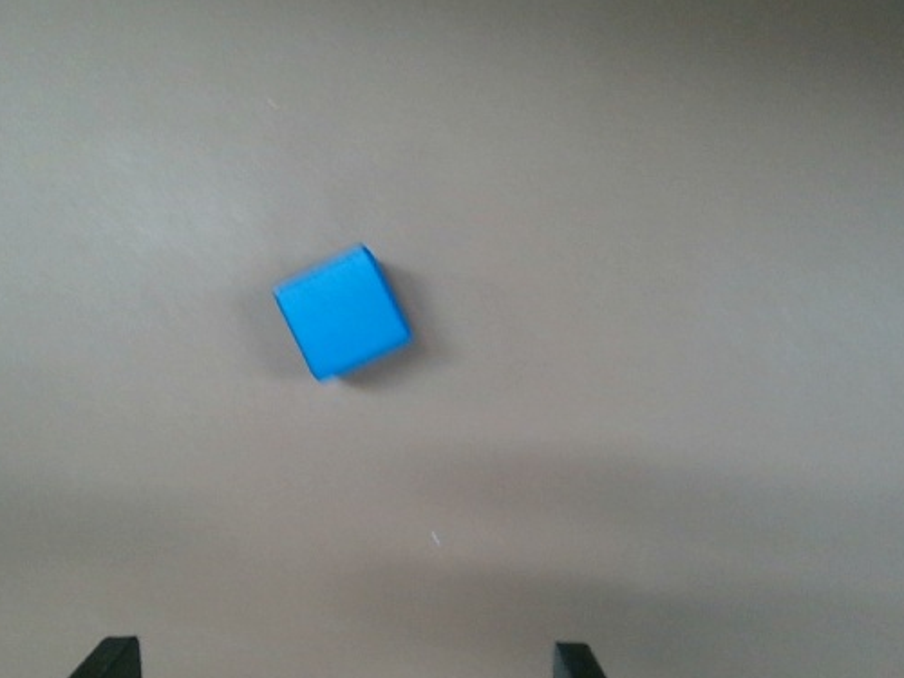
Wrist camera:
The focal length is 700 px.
From the image, the width of the blue block located at (342,311) is estimated at 0.048 m.
